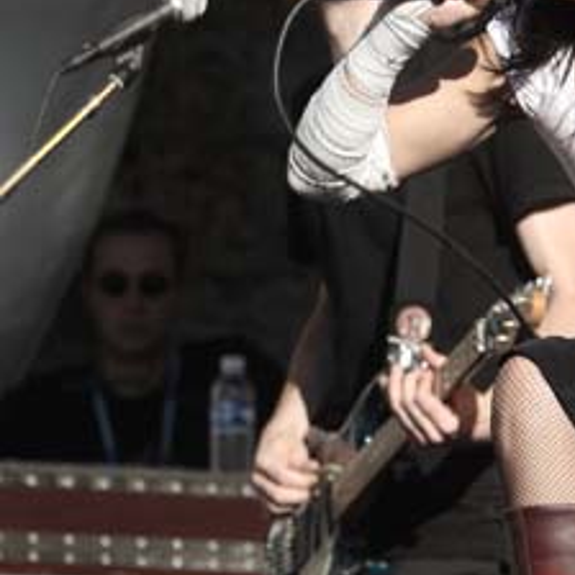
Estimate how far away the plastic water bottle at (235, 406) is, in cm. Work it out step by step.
Edge pixels: (232, 353), (232, 474)
Real span ≈ 26.2 cm
Span in pixels = 474 − 353 = 121 px
Focal length ≈ 5330 px
Depth = focal length × real span ÷ span in pixels = 5330 × 26.2 ÷ 121 = 1154.1 cm
